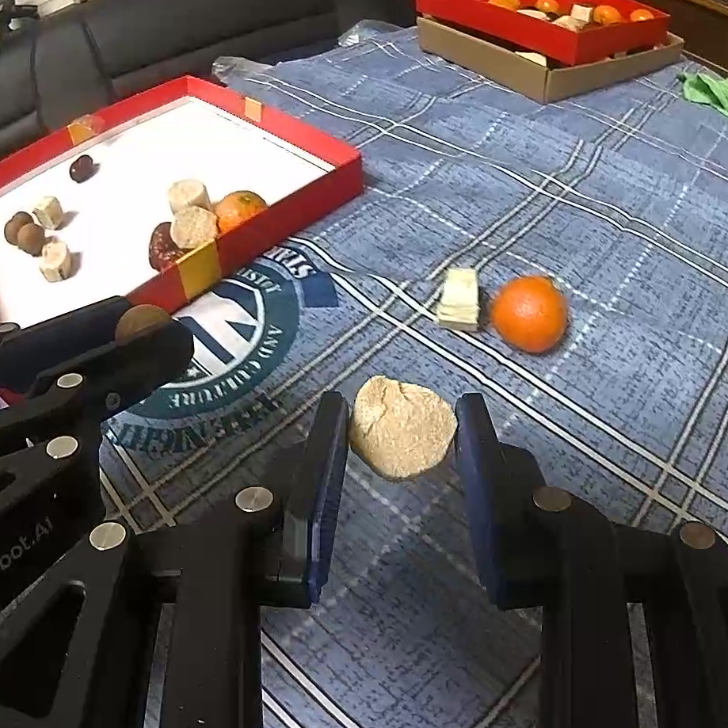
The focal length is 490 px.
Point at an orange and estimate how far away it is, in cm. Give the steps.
Position in the image: (530, 310)
Edge pixels: (504, 284), (557, 344)
Size in pixels = √((557 − 504)² + (344 − 284)²) = 80 px
Actual size ≈ 3.6 cm
Distance = focal length × actual size / size in pixels = 490 × 3.6 / 80 = 22.1 cm
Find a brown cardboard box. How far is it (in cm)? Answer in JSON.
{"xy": [547, 85], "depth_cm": 40.9}
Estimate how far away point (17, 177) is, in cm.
33.3
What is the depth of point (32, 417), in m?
0.080
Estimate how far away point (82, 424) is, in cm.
8.9
